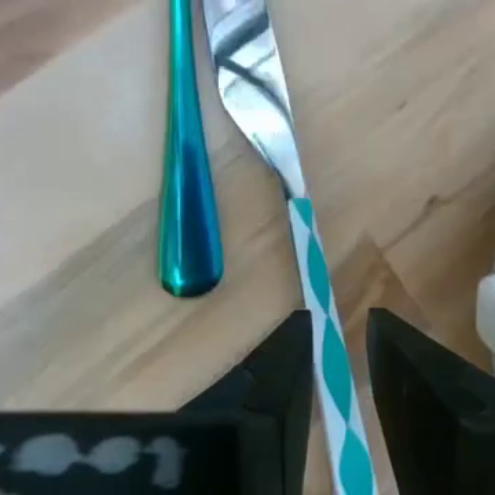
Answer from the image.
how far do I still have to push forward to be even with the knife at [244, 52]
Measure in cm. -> 4.0
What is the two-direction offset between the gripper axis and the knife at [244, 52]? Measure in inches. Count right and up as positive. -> -1.1, 2.6
